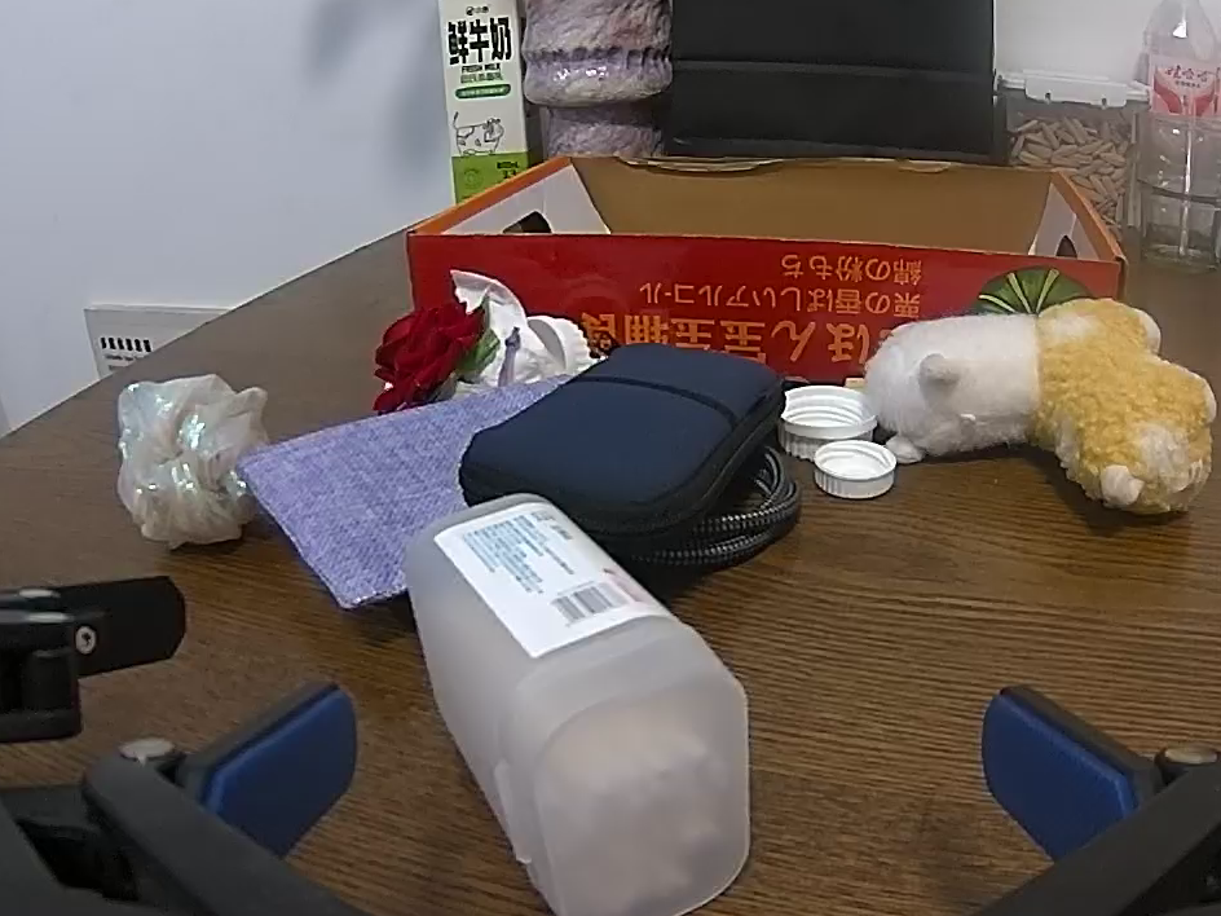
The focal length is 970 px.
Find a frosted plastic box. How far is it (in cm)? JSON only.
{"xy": [580, 707], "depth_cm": 16.0}
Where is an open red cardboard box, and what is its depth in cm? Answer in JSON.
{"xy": [762, 281], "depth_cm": 41.3}
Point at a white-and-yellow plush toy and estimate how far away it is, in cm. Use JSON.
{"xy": [1056, 396], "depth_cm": 33.7}
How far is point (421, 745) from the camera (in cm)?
24.2
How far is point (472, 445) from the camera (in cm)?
28.1
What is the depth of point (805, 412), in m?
0.385
